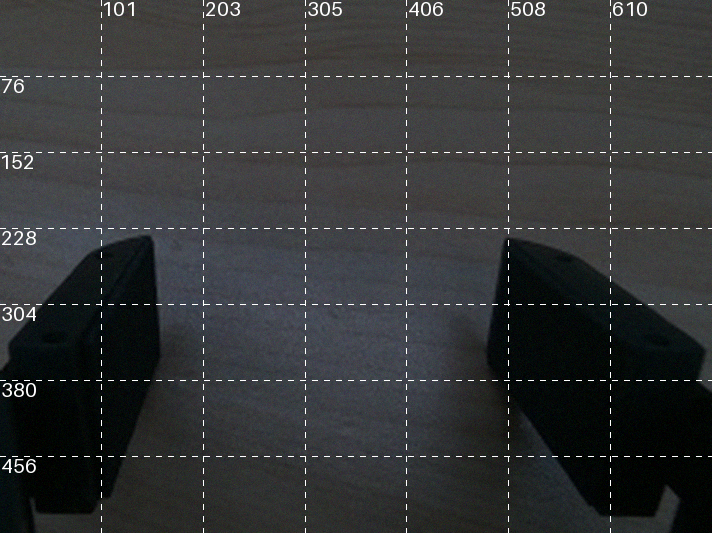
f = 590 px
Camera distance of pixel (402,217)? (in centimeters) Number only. 12.3
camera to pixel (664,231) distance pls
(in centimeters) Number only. 12.9
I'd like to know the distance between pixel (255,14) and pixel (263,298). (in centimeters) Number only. 8.0
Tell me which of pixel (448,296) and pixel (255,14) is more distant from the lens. pixel (255,14)
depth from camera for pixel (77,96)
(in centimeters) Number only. 12.8
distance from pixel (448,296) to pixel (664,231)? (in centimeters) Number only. 4.9
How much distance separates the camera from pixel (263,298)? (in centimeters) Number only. 11.0
